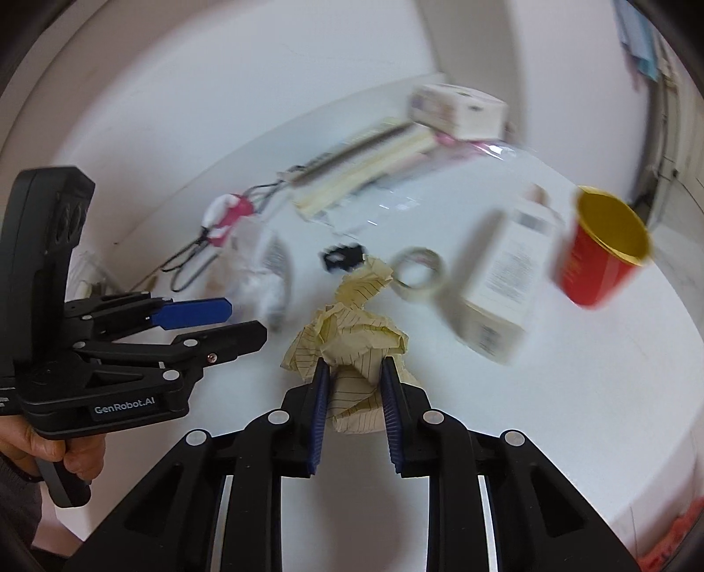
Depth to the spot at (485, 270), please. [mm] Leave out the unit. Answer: 156
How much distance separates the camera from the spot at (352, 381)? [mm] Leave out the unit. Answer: 113
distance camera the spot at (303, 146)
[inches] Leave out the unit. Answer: 15.4
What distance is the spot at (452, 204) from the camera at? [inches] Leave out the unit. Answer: 10.1
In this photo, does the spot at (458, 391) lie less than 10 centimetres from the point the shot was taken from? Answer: No.
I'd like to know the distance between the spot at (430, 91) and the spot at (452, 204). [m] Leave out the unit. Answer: 0.188
